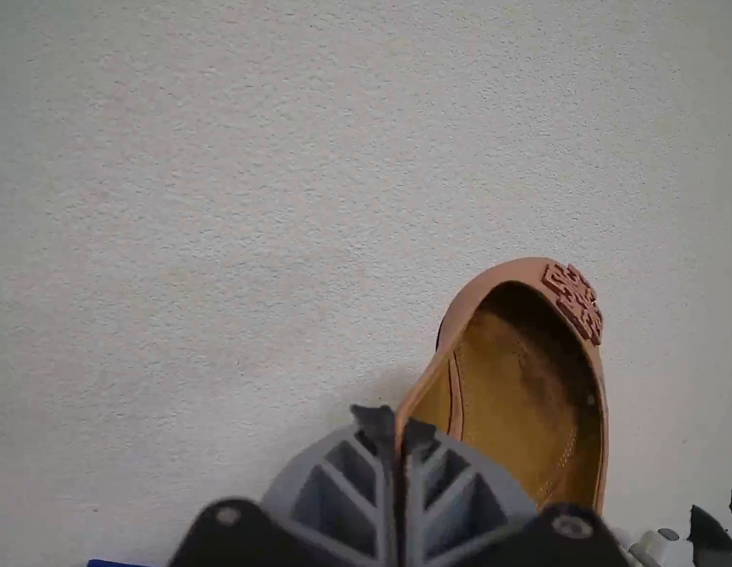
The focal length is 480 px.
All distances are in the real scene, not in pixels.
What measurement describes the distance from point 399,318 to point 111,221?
0.693 ft

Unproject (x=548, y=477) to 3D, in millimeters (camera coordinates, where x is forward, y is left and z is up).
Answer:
(188, -77, -82)

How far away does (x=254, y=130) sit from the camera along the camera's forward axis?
302mm

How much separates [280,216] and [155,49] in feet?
0.411

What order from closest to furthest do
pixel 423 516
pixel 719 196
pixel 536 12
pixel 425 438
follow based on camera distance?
pixel 423 516, pixel 425 438, pixel 536 12, pixel 719 196

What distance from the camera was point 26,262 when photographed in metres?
0.281

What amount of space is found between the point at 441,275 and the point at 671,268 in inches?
10.53

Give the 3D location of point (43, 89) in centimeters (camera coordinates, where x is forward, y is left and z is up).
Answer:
(25.9, 18.9, 11.3)

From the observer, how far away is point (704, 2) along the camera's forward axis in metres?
0.378

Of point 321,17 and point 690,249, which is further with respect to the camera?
point 690,249

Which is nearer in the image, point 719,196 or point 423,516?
point 423,516

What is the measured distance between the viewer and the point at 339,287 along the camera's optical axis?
34.8 centimetres

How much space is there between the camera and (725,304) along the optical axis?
499 millimetres

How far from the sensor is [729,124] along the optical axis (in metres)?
0.426

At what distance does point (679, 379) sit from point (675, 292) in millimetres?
119

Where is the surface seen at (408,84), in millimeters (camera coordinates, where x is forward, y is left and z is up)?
(322, -29, 138)

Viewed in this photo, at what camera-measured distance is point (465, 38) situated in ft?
1.067

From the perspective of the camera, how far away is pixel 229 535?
0.074 meters

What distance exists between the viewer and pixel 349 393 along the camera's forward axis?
37.5 centimetres

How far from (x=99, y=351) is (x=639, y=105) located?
0.469 m

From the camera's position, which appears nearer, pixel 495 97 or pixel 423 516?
pixel 423 516

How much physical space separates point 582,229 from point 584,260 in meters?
0.030

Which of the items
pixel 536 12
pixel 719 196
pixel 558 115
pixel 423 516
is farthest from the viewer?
pixel 719 196
